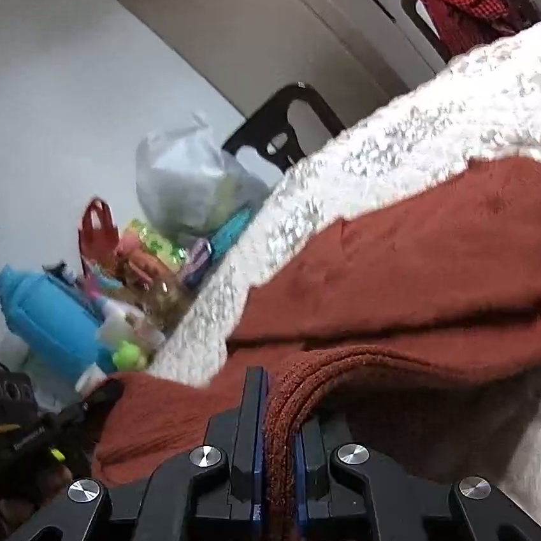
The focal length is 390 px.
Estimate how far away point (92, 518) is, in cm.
6.0
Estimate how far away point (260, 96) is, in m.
1.416
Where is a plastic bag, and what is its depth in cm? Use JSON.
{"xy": [192, 186], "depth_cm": 106.9}
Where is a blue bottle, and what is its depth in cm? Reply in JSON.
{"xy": [53, 324], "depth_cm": 72.4}
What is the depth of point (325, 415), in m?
0.101
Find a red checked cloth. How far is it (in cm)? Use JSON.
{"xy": [468, 11], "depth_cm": 88.1}
